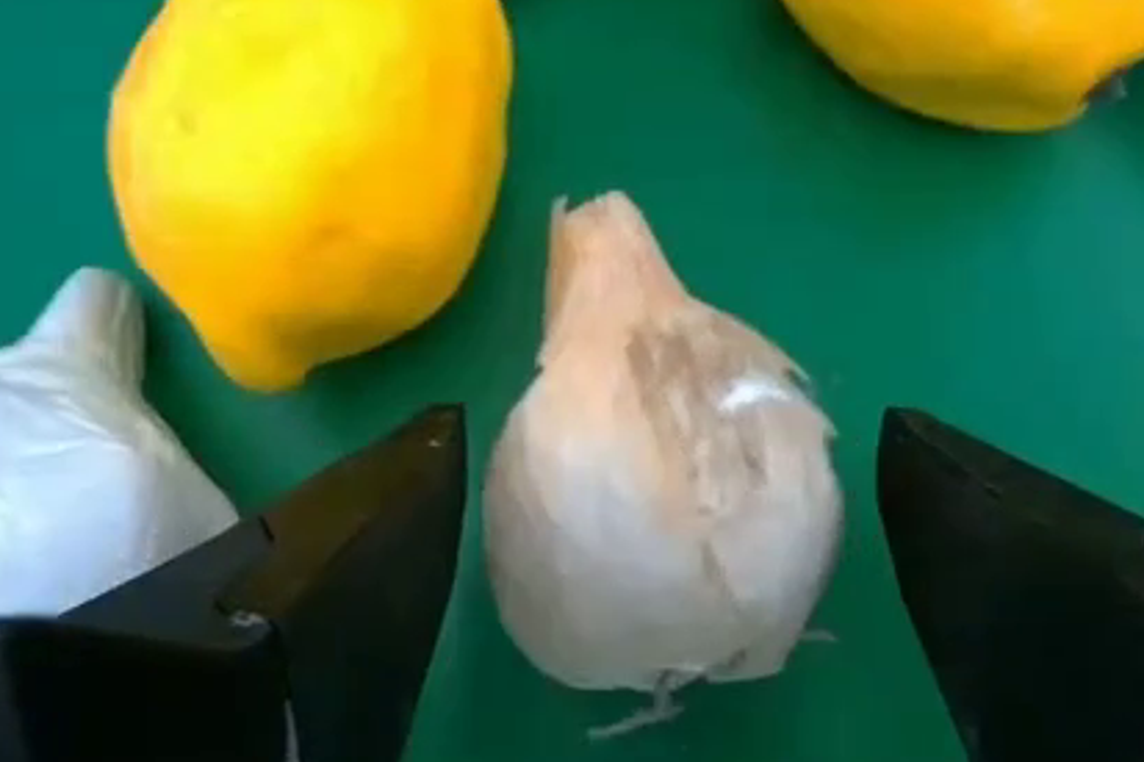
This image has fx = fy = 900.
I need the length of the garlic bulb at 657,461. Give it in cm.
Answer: Maybe 5.8 cm.
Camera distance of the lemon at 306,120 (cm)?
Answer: The camera is 9.5 cm from the lemon at 306,120.
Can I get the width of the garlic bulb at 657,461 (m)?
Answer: I'd estimate 0.037 m.
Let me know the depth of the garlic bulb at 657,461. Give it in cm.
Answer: It's roughly 9.1 cm from the lens.
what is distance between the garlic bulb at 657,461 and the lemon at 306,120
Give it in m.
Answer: Around 0.051 m.
